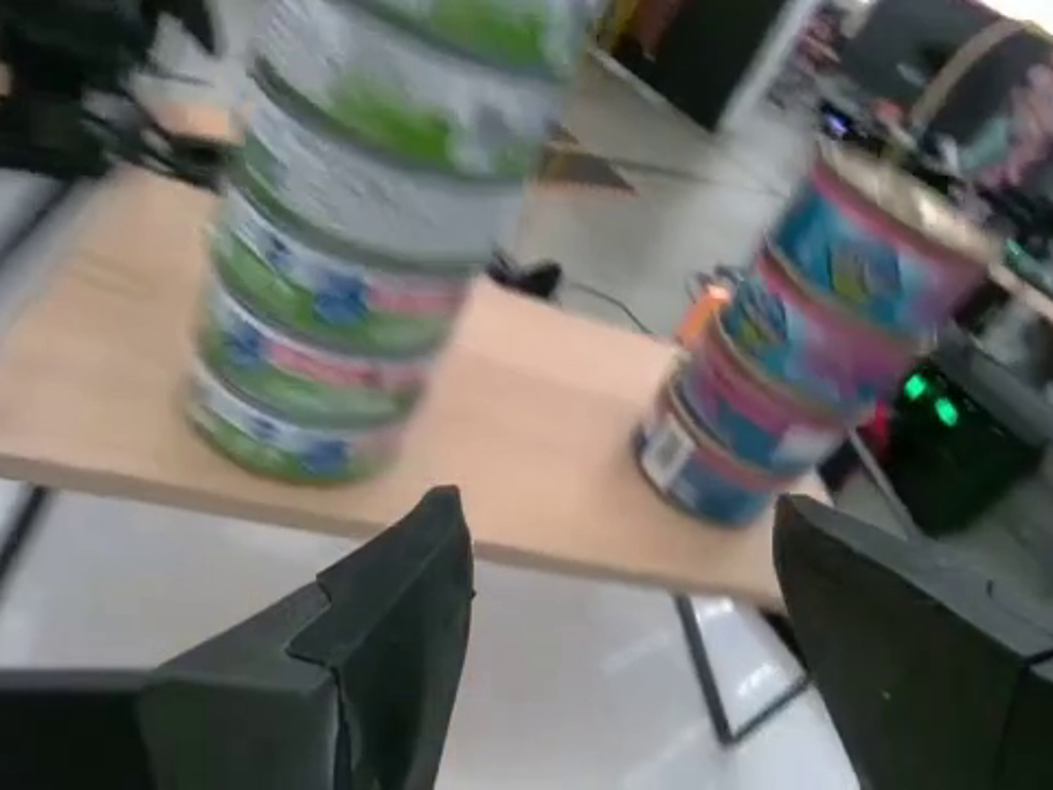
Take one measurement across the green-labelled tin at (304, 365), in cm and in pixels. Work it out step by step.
Physical size ≈ 7.1 cm
Edge pixels: (200, 331), (415, 402)
Size in the image = √((415 − 200)² + (402 − 331)²) = 226 px
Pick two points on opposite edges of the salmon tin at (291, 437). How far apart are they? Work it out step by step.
Physical size ≈ 6.8 cm
Edge pixels: (189, 407), (383, 465)
Size in the image = √((383 − 189)² + (465 − 407)²) = 202 px
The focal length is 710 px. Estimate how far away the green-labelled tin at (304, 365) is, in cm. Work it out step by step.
Depth = focal length × physical size / size in the image = 710 × 7.1 / 226 = 22.3 cm
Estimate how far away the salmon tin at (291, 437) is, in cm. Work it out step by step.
Depth = focal length × physical size / size in the image = 710 × 6.8 / 202 = 23.9 cm
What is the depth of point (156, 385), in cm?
25.7
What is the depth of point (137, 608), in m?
0.345
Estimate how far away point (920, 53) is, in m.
2.647
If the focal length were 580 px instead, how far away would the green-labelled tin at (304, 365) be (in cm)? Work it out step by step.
Depth = focal length × physical size / size in the image = 580 × 7.1 / 226 = 18.2 cm
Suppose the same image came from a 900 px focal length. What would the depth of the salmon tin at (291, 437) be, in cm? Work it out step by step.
Depth = focal length × physical size / size in the image = 900 × 6.8 / 202 = 30.3 cm
